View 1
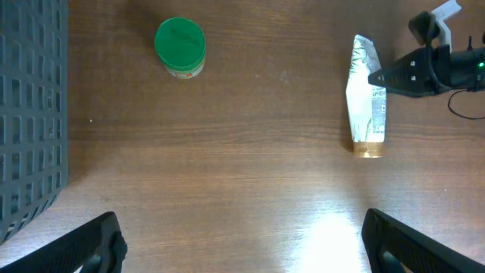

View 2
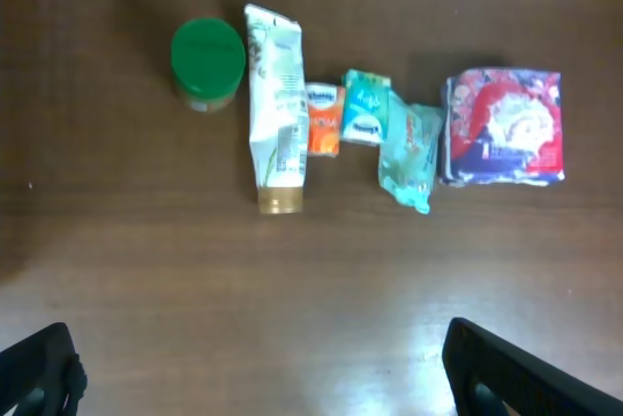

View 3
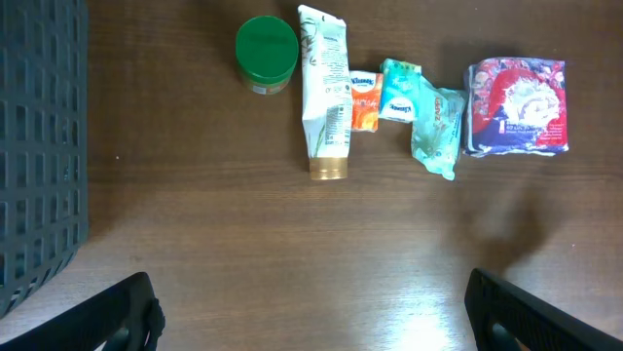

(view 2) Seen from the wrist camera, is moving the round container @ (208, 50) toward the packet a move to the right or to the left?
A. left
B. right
B
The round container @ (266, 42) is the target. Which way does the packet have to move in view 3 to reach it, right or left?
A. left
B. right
A
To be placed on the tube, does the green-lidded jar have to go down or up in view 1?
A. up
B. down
B
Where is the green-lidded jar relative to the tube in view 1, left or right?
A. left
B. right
A
